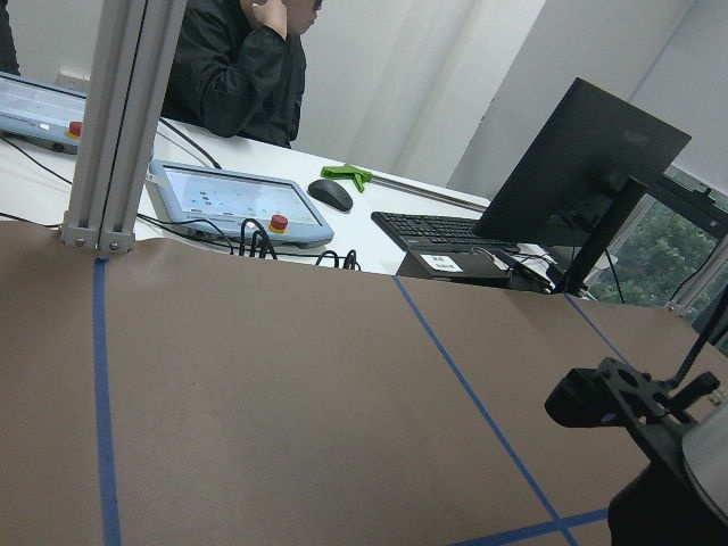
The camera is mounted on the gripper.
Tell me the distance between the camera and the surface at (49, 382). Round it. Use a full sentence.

The surface at (49, 382) has a depth from the camera of 41cm.

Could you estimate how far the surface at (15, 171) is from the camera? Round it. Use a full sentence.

The range from the camera to the surface at (15, 171) is 80cm.

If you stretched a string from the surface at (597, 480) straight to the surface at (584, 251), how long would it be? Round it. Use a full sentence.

Measured point to point, the surface at (597, 480) and the surface at (584, 251) are 63cm apart.

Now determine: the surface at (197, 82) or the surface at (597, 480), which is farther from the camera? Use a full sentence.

Between the surface at (197, 82) and the surface at (597, 480), the greater distance from the camera belongs to the surface at (197, 82).

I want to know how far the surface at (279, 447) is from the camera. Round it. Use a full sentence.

In this image, the depth of the surface at (279, 447) is roughly 45cm.

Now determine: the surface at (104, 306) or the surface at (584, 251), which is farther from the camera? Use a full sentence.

Between the surface at (584, 251) and the surface at (104, 306), the one that lies farther from the camera is the surface at (584, 251).

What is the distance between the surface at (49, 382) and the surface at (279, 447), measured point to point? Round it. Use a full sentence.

The straight-line distance between the surface at (49, 382) and the surface at (279, 447) is 19cm.

